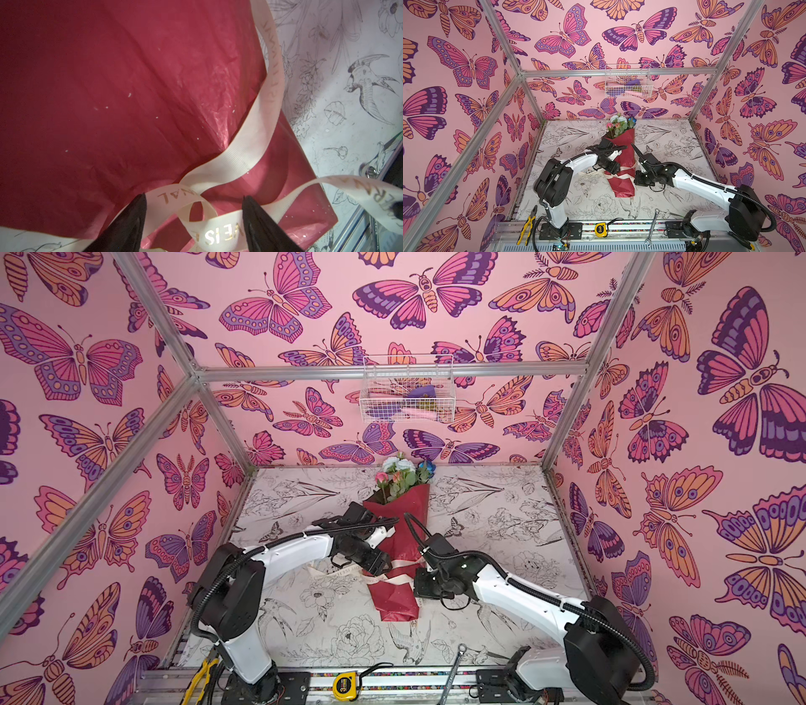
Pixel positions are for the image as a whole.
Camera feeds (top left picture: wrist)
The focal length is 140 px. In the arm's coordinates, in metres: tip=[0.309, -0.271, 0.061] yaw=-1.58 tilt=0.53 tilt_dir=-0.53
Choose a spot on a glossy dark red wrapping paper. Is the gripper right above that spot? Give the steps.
Glossy dark red wrapping paper: pixel (131, 87)
Where the gripper would land: (184, 189)
Gap right in the image ≈ -0.039 m
Gap up in the image ≈ 0.073 m
Image right, in the arm's axes = (cos(yaw), sin(yaw)) = (cos(-1.58), sin(-1.58)) = (-0.009, -1.000)
Image up, in the arm's axes = (-sin(yaw), cos(yaw)) = (1.000, -0.009)
Move = gap right × image right + gap up × image up = -0.039 × (-0.009, -1.000) + 0.073 × (1.000, -0.009) = (0.073, 0.038) m
New position = tip + move = (0.309, -0.271) + (0.073, 0.038) = (0.382, -0.233) m
Length of the move = √(0.073² + 0.038²) = 0.082 m
Lined up (within 0.02 m)? 0.082 ≥ 0.02, so no
